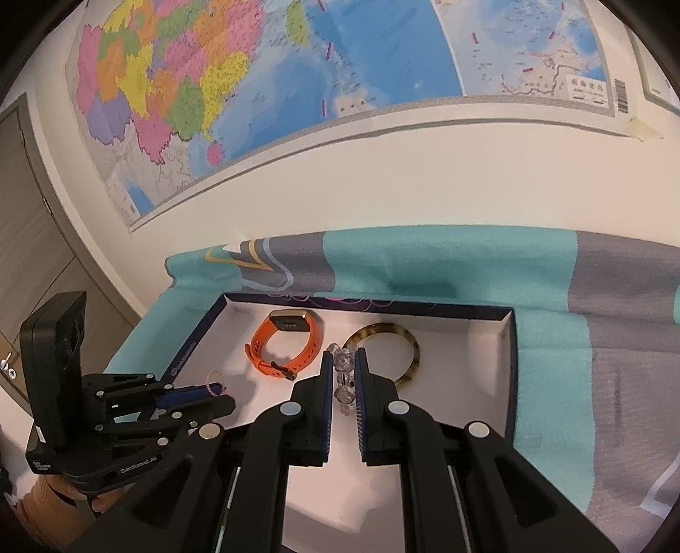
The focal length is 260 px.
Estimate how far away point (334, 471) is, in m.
0.141
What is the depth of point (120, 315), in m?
1.016
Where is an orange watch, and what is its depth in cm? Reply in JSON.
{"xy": [281, 319], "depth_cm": 23.6}
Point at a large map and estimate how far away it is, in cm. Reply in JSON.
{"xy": [216, 95], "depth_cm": 19.6}
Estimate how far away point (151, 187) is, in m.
0.358
